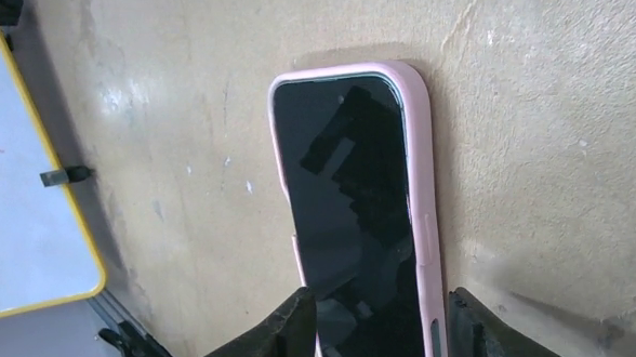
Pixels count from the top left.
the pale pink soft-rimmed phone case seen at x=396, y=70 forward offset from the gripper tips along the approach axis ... 0.05 m
